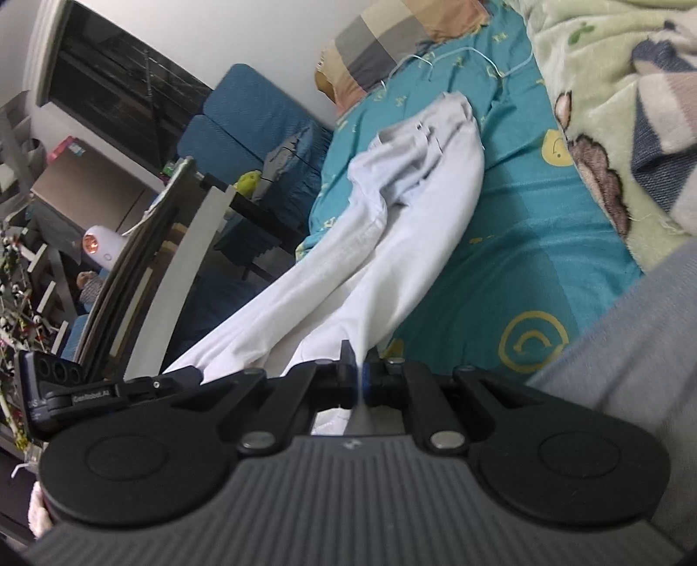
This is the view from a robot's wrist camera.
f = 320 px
How far is point (317, 184) from me, looking through this camera?
1.40m, roughly.
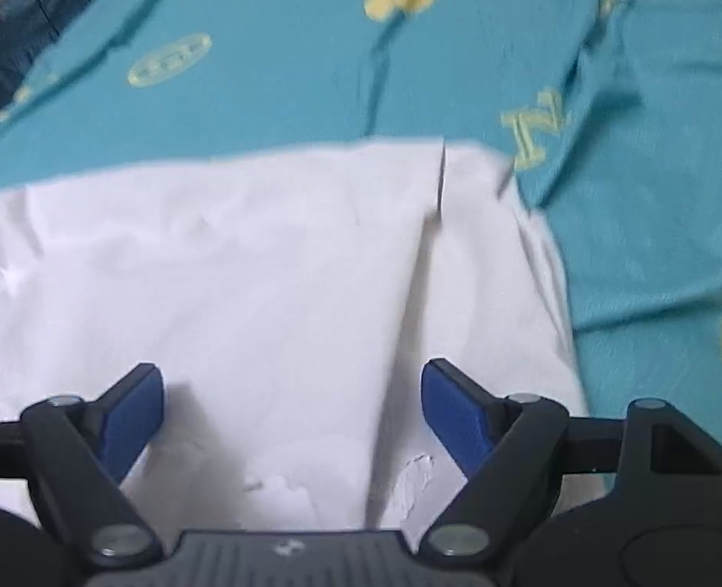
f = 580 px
How far is point (654, 47) from me, looking through this camera?
0.32m, roughly.
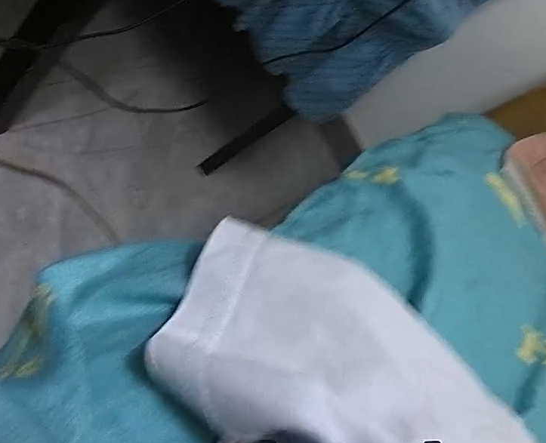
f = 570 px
How far is point (525, 149) from me, looking through this camera?
0.70m, roughly.
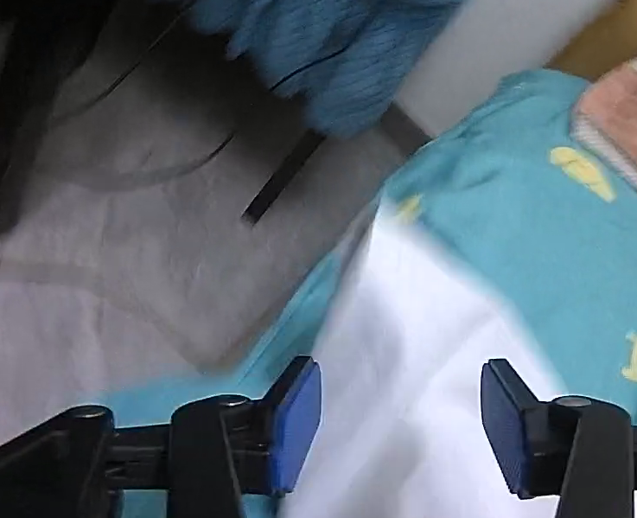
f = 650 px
How far is point (590, 369) from me, looking through this camera?
0.34m, roughly.
